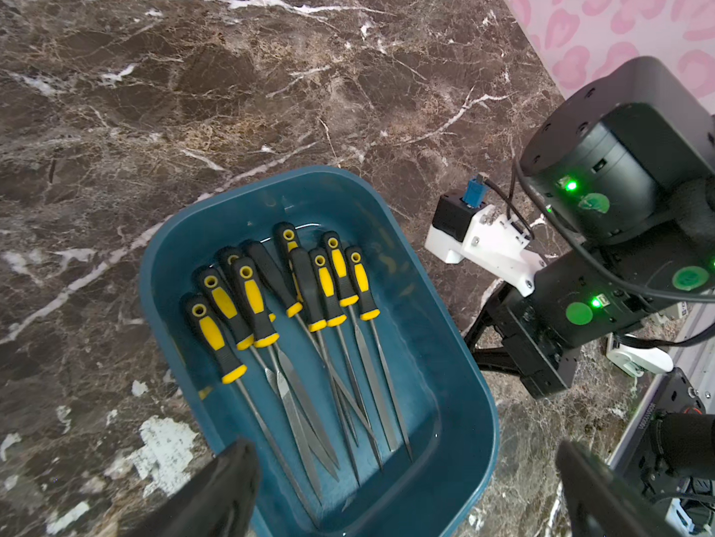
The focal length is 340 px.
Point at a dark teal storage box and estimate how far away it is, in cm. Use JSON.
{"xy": [387, 523], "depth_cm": 24.8}
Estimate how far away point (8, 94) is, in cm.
23.5
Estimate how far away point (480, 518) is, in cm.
29.2
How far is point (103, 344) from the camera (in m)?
0.22
